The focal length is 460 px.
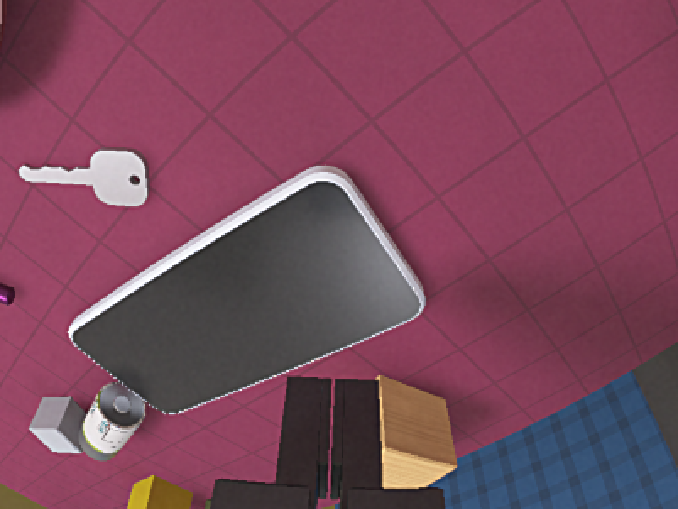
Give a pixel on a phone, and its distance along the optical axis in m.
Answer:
(254,296), 0.163 m

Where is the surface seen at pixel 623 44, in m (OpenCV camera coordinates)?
(0.088, -0.066, 0.114)

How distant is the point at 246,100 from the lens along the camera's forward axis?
5.07 inches

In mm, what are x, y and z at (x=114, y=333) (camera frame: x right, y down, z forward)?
(-95, 33, 176)

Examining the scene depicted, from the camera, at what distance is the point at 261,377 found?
19.1 cm

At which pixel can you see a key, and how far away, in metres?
(102,175), 0.139 metres

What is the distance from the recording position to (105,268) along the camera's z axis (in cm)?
16.6

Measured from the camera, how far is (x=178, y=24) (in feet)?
0.375

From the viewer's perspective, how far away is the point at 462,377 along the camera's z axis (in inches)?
8.05

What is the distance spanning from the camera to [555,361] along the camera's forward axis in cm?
19.9

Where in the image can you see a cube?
(413, 435)

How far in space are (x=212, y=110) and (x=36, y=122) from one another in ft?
0.214

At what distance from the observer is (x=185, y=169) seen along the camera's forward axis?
0.142m

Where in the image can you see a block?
(60, 423)

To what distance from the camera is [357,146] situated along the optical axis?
0.452 ft

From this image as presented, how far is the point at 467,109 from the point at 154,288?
0.410 ft

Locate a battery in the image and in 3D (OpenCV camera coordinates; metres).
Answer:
[110, 421], at (-0.109, 0.079, 0.190)
